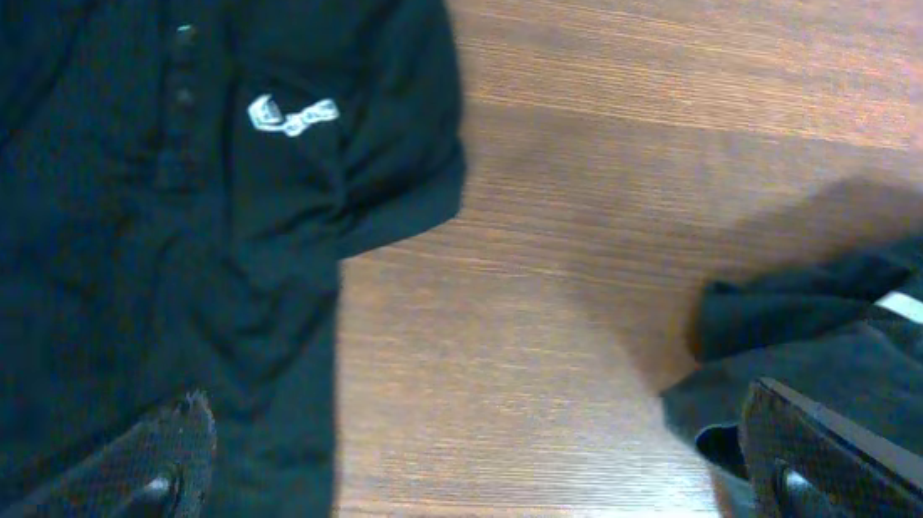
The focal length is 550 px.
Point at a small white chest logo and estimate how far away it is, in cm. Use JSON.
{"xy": [292, 123], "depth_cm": 31.1}
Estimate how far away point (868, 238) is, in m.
0.350
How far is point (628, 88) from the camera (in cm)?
34.1
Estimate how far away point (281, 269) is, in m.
0.316
